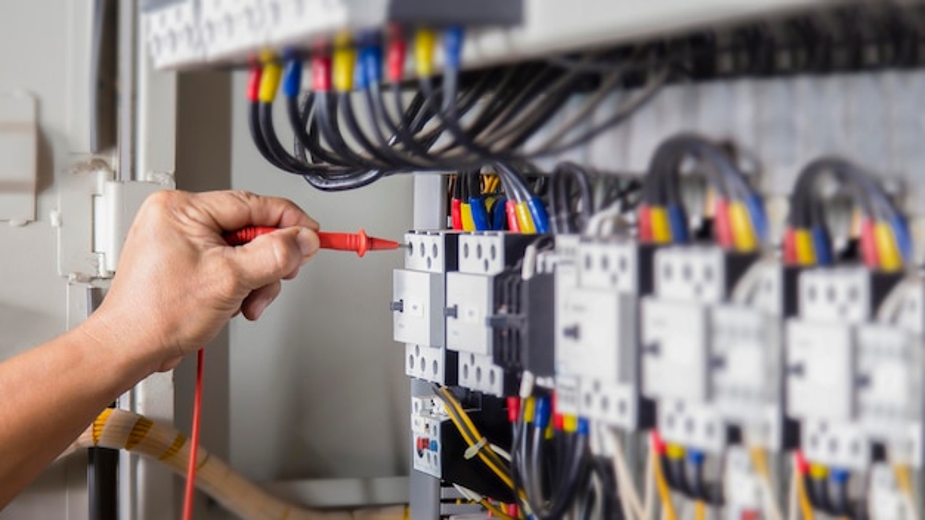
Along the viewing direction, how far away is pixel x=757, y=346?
Around 73.9 centimeters.

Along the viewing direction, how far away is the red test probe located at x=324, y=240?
Around 100.4 centimeters.

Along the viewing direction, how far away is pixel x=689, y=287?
Around 75.9 centimeters.

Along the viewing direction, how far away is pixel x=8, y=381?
Around 101.7 centimeters.

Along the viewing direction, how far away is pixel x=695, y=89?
Around 79.8 centimeters.

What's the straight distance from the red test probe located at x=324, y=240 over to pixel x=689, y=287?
Around 30.8 centimeters.

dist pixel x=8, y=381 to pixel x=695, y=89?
Around 47.0 centimeters.

